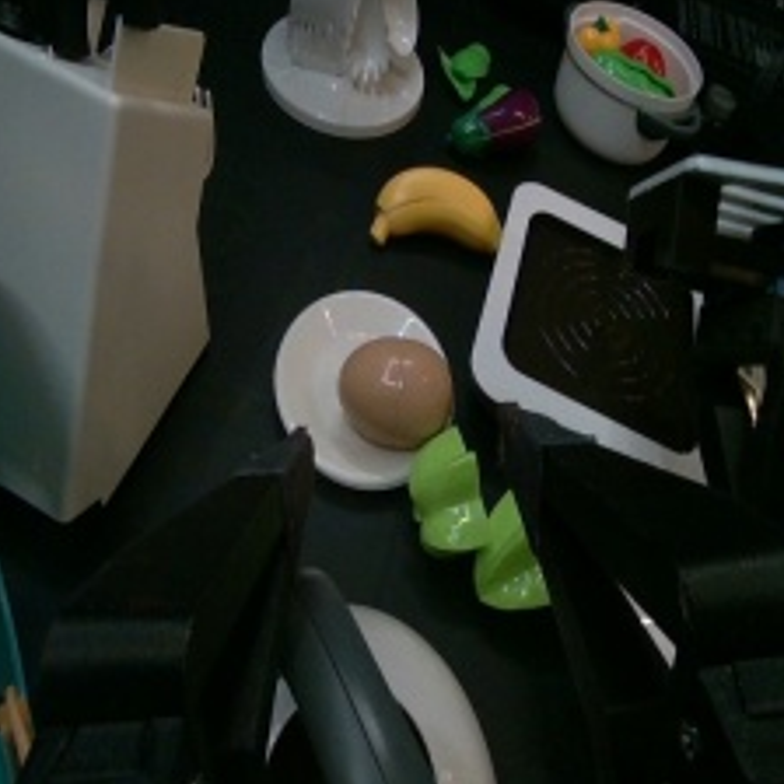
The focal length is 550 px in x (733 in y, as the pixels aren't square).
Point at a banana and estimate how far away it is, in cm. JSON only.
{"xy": [418, 197], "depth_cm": 37.4}
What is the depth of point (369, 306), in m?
0.339
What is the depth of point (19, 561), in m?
0.247
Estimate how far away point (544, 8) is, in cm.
56.6
